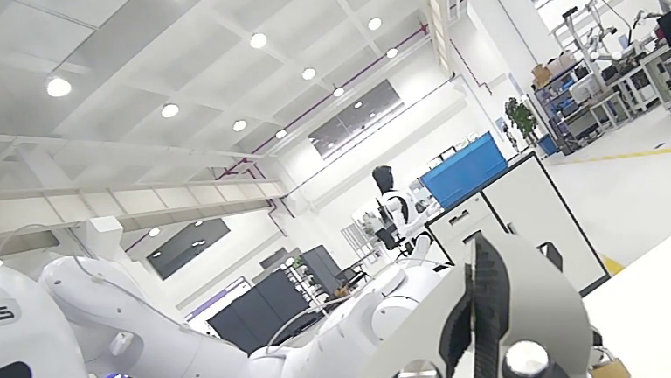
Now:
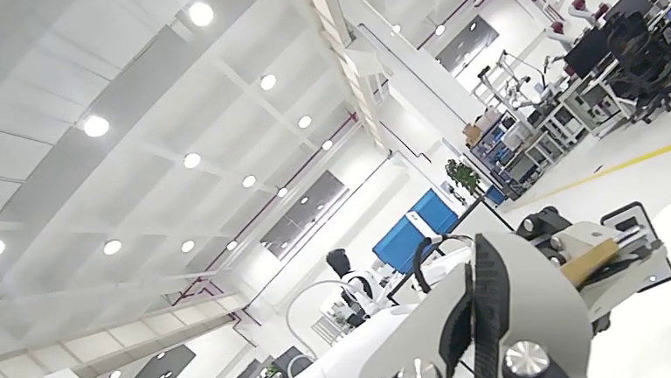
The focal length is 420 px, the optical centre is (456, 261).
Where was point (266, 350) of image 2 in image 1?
[295, 242]
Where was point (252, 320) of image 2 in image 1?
[287, 211]
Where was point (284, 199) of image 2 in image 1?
[339, 99]
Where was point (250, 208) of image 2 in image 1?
[304, 101]
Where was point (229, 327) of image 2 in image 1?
[265, 212]
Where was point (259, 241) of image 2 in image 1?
[307, 136]
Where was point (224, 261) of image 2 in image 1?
[271, 147]
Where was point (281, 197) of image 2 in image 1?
[337, 96]
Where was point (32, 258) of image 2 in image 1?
[94, 105]
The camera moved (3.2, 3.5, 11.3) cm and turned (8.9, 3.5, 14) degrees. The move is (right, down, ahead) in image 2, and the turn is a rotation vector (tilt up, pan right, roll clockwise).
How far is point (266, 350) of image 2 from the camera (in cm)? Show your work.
Same point in image 1: (295, 242)
Lens distortion: small
With the camera's turn undone = (295, 242) rotated by (-8.9, -3.5, -14) degrees = (271, 352)
Shift in x = 271 − 266 = 5 px, too small to triangulate
Estimated depth ≈ 664.2 cm
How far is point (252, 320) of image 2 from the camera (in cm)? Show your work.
Same point in image 1: (287, 211)
Lens distortion: small
With the camera's turn undone = (287, 211) rotated by (-8.9, -3.5, -14) degrees = (257, 322)
Shift in x = 257 − 252 = 5 px, too small to triangulate
Estimated depth ≈ 667.1 cm
